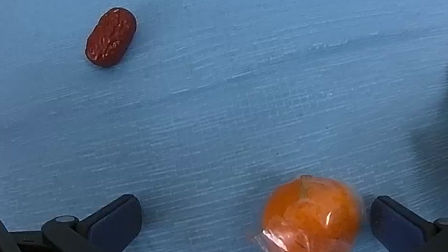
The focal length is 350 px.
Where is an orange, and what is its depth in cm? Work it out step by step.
Location: (311, 216)
Edges: (265, 205), (354, 239)
Size in the image = sqrt((354 - 265)^2 + (239 - 205)^2) = 95 px
Physical size ≈ 3.5 cm
Depth = focal length * physical size / size in the image = 350 * 3.5 / 95 = 12.9 cm
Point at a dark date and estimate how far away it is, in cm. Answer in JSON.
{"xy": [109, 39], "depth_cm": 16.0}
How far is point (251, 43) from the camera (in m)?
0.17
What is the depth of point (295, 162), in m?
0.15
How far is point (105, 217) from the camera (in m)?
0.10
